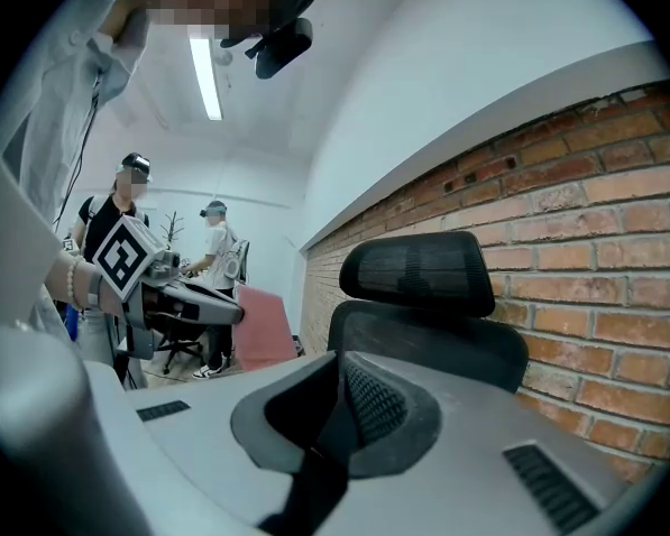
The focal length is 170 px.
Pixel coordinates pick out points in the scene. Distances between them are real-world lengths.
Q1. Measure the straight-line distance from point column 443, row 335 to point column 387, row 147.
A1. 24.8 inches

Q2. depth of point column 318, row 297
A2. 70.4 inches

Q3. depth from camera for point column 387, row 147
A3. 20.7 inches

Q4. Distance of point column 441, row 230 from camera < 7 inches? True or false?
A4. false

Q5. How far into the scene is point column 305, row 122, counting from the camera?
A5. 84.0 inches

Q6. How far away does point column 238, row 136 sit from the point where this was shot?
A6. 94.1 inches

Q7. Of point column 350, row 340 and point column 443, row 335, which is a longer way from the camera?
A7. point column 350, row 340

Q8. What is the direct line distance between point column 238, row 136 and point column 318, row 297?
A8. 125.7 inches

